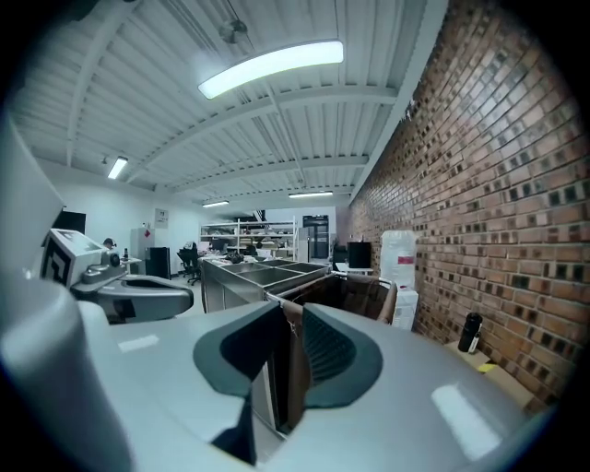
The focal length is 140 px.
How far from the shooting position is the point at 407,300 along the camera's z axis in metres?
0.776

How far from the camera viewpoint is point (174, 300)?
10.1cm

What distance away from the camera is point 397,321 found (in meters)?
0.773
